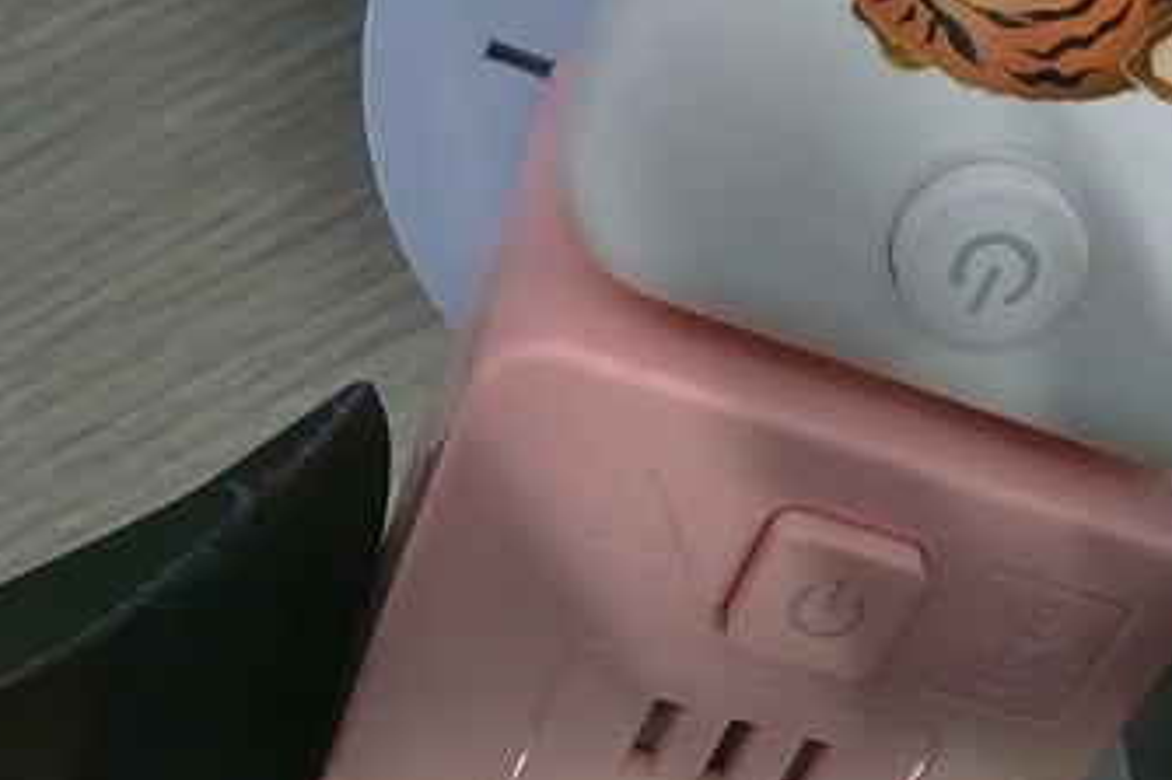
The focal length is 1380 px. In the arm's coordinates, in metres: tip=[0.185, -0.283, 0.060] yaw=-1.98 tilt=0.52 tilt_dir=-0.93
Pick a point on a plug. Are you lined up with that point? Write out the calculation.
Plug: pixel (760, 638)
Where the gripper would land: (752, 420)
Error right in the picture: about -0.014 m
Error up in the picture: about 0.015 m, ignoring height (the point only appears below the landing spot because of the viewpoint)
Picture right, in the arm's axes = (cos(yaw), sin(yaw)) = (cos(-1.98), sin(-1.98)) = (-0.398, -0.917)
Picture up, in the arm's axes = (-sin(yaw), cos(yaw)) = (0.917, -0.398)
Move = error right * picture right + error up * picture up = -0.014 * (-0.398, -0.917) + 0.015 * (0.917, -0.398) = (0.019, 0.007) m
Target = tip + move = (0.185, -0.283) + (0.019, 0.007) = (0.204, -0.276) m
Distance to move = sqrt(0.019^2 + 0.007^2) = 0.02025 m
Lined up (within 0.02 m)? 0.02025 >= 0.02, so no
